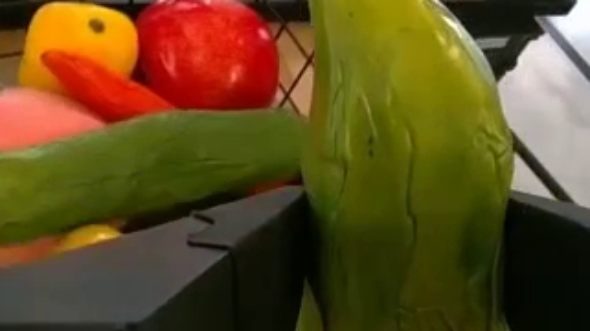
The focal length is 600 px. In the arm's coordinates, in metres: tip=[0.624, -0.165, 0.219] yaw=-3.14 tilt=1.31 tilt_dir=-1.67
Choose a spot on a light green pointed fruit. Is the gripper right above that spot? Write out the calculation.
Light green pointed fruit: at (399, 146)
Going straight down, the gripper lands at: (403, 217)
Gap right in the image ≈ -0.009 m
Gap up in the image ≈ -0.006 m, after correcting for the viewing angle (in raw pixels, the point is above the landing spot)
Image right, in the arm's axes = (cos(yaw), sin(yaw)) = (cos(-3.14), sin(-3.14)) = (-1.000, -0.002)
Image up, in the arm's axes = (-sin(yaw), cos(yaw)) = (0.002, -1.000)
Move = gap right * image right + gap up * image up = -0.009 * (-1.000, -0.002) + (-0.006) * (0.002, -1.000) = (0.009, 0.006) m
Goal = tip + move = (0.624, -0.165) + (0.009, 0.006) = (0.633, -0.159) m
Distance to move = sqrt(0.009^2 + 0.006^2) = 0.011 m
Lined up (within 0.02 m)? 0.011 < 0.02, so yes
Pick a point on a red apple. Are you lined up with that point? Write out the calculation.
Red apple: at (206, 50)
Going straight down, the gripper lands at: (403, 217)
Gap right in the image ≈ -0.053 m
Gap up in the image ≈ 0.170 m
Image right, in the arm's axes = (cos(yaw), sin(yaw)) = (cos(-3.14), sin(-3.14)) = (-1.000, -0.002)
Image up, in the arm's axes = (-sin(yaw), cos(yaw)) = (0.002, -1.000)
Move = gap right * image right + gap up * image up = -0.053 * (-1.000, -0.002) + 0.170 * (0.002, -1.000) = (0.053, -0.170) m
Goal = tip + move = (0.624, -0.165) + (0.053, -0.170) = (0.677, -0.335) m
Distance to move = sqrt(0.053^2 + (-0.170)^2) = 0.178 m
Lined up (within 0.02 m)? 0.178 >= 0.02, so no
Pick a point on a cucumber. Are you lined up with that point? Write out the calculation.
Cucumber: at (125, 170)
Going straight down, the gripper lands at: (403, 217)
Gap right in the image ≈ -0.064 m
Gap up in the image ≈ 0.079 m
Image right, in the arm's axes = (cos(yaw), sin(yaw)) = (cos(-3.14), sin(-3.14)) = (-1.000, -0.002)
Image up, in the arm's axes = (-sin(yaw), cos(yaw)) = (0.002, -1.000)
Move = gap right * image right + gap up * image up = -0.064 * (-1.000, -0.002) + 0.079 * (0.002, -1.000) = (0.064, -0.079) m
Goal = tip + move = (0.624, -0.165) + (0.064, -0.079) = (0.688, -0.244) m
Distance to move = sqrt(0.064^2 + (-0.079)^2) = 0.102 m
Lined up (within 0.02 m)? 0.102 >= 0.02, so no
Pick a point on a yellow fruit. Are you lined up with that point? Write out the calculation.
Yellow fruit: at (78, 37)
Going straight down, the gripper lands at: (403, 217)
Gap right in the image ≈ -0.106 m
Gap up in the image ≈ 0.150 m
Image right, in the arm's axes = (cos(yaw), sin(yaw)) = (cos(-3.14), sin(-3.14)) = (-1.000, -0.002)
Image up, in the arm's axes = (-sin(yaw), cos(yaw)) = (0.002, -1.000)
Move = gap right * image right + gap up * image up = -0.106 * (-1.000, -0.002) + 0.150 * (0.002, -1.000) = (0.106, -0.150) m
Goal = tip + move = (0.624, -0.165) + (0.106, -0.150) = (0.730, -0.315) m
Distance to move = sqrt(0.106^2 + (-0.150)^2) = 0.184 m
Lined up (within 0.02 m)? 0.184 >= 0.02, so no
